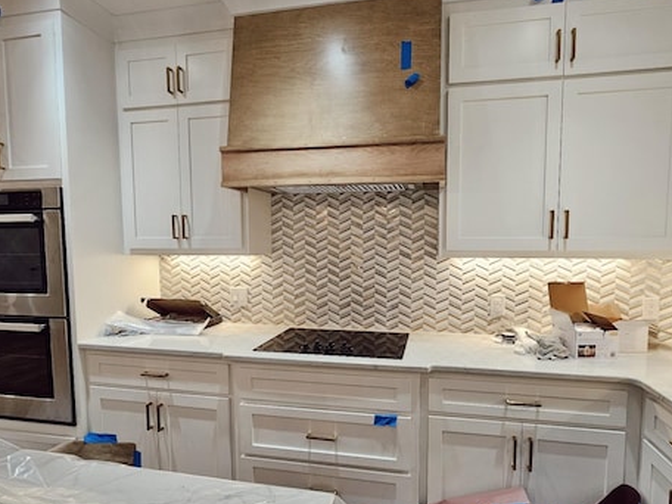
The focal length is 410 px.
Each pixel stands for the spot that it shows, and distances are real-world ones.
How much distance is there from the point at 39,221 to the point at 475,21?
229 cm

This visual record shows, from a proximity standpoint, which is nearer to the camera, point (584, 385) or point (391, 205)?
point (584, 385)

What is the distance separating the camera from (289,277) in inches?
97.3

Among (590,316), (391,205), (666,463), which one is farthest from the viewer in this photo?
(391,205)

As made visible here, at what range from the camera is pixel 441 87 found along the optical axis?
74.6 inches

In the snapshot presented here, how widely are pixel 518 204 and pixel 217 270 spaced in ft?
5.80

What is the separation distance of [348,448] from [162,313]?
1.33m

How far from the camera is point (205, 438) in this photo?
2.00 meters

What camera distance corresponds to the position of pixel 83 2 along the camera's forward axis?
209 centimetres

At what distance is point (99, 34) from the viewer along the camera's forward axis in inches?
87.5

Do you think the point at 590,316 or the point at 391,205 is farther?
the point at 391,205

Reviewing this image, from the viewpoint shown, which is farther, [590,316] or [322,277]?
[322,277]

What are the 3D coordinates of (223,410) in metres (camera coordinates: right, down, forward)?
(-0.54, 0.77, 1.97)

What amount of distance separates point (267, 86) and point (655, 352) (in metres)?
2.22

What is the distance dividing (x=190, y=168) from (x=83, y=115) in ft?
1.84

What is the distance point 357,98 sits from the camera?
6.20ft

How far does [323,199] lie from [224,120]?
0.68 meters

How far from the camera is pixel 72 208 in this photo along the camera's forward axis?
2.05 metres

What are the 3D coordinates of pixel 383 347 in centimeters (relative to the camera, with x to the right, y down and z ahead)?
(24, 47, 200)

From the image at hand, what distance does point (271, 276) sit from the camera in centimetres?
250

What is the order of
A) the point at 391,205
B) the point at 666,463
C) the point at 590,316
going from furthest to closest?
1. the point at 391,205
2. the point at 590,316
3. the point at 666,463

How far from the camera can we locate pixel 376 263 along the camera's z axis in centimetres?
234

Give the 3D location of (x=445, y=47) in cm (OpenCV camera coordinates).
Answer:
(53, -97, 197)
